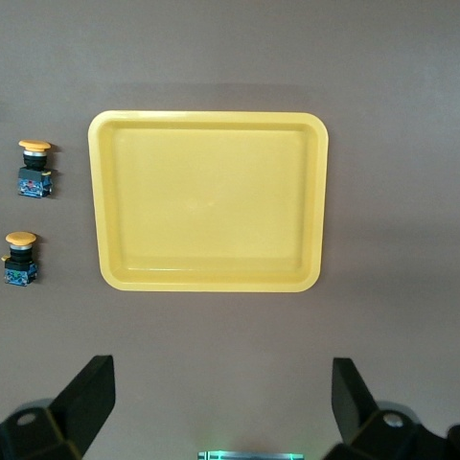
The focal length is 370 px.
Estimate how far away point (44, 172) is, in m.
0.526
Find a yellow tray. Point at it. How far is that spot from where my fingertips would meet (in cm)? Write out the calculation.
Where the fingertips would meet: pixel (228, 366), depth: about 16.4 cm
Yellow tray: pixel (210, 196), depth: about 55.8 cm
Forward = object depth - fingertip depth = 55.8 - 16.4 = 39.4 cm
Right of the fingertips: about -5.3 cm
Down from the fingertips: about -11.2 cm
Total distance = sqrt(forward^2 + right^2 + down^2) = sqrt(39.4^2 + (-5.3)^2 + (-11.2)^2) = 41.3 cm
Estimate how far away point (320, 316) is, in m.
0.602
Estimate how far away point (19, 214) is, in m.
0.565
